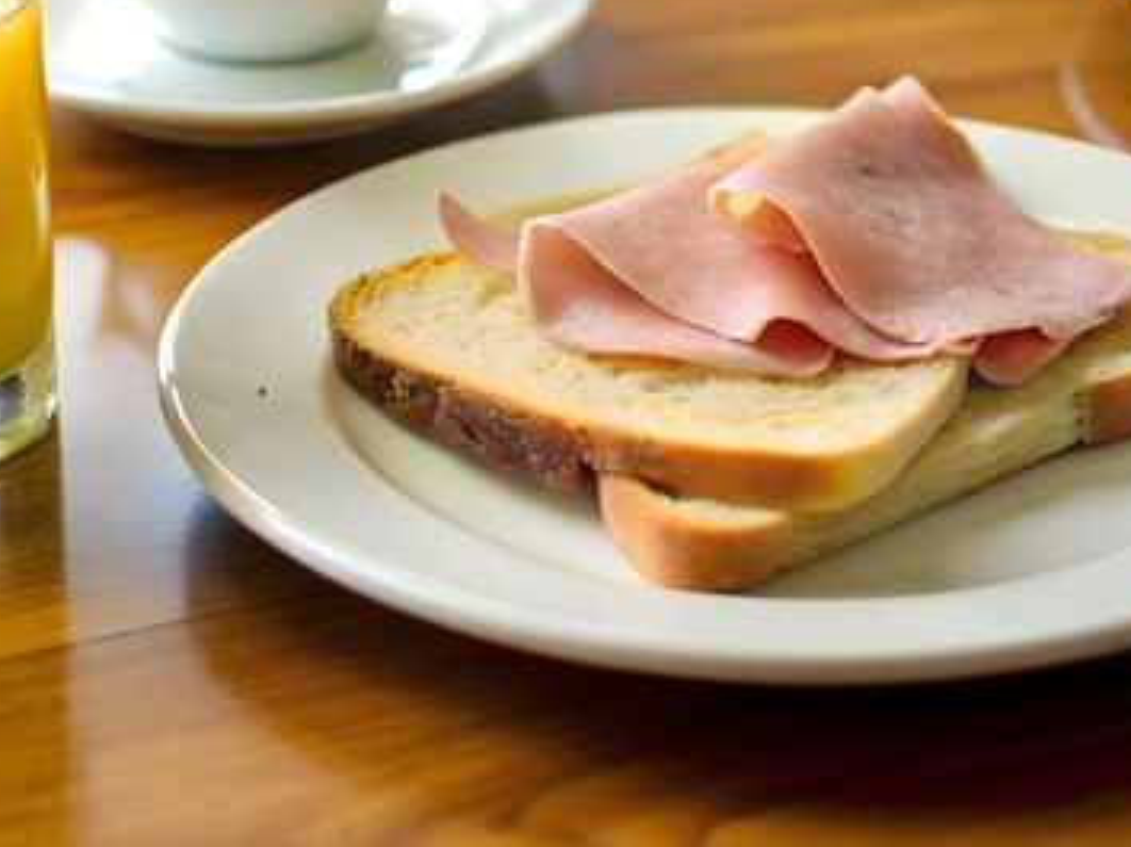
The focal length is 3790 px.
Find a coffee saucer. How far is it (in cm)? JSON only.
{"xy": [378, 81], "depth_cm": 88.7}
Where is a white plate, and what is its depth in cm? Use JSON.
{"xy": [886, 589], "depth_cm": 66.7}
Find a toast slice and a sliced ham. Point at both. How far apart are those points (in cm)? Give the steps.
Toast slice: pixel (624, 407), depth ≈ 69.4 cm
Sliced ham: pixel (816, 254), depth ≈ 71.2 cm
Gap across the image ≈ 4.6 cm
Depth gap = 71.2 - 69.4 = 1.8 cm
Distance = √(gap across the image² + depth gap²) = √(4.6² + 1.8²) = 4.9 cm
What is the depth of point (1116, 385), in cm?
70.1
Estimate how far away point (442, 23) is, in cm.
92.5
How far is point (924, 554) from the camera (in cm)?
67.8
